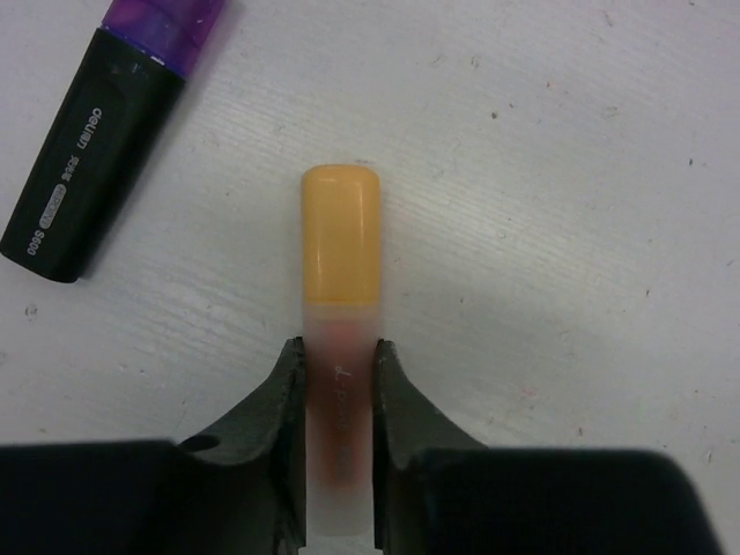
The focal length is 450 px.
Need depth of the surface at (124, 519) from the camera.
Estimated at 3.7 centimeters.
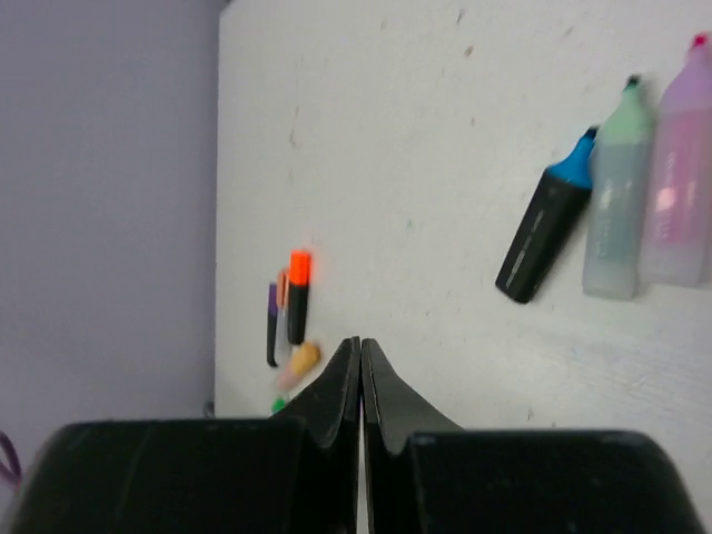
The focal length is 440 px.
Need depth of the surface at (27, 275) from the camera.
Estimated at 65.0 centimeters.
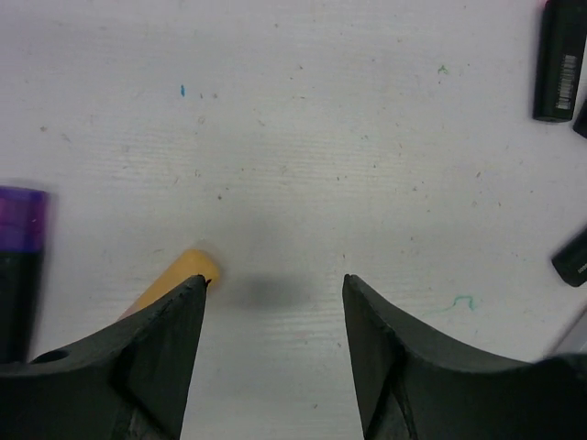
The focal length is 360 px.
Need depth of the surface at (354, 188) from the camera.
Estimated at 21.7 centimeters.
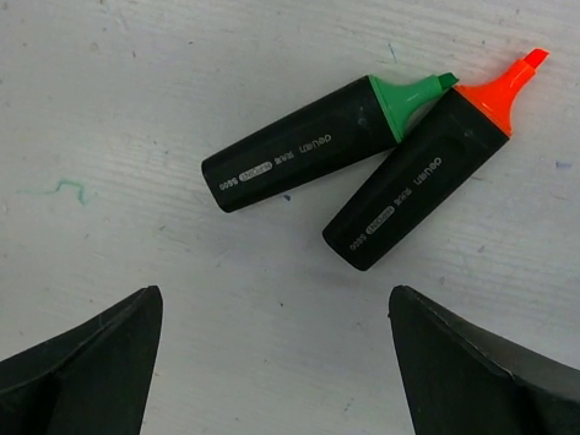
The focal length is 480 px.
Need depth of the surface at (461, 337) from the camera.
Estimated at 9.9 centimeters.
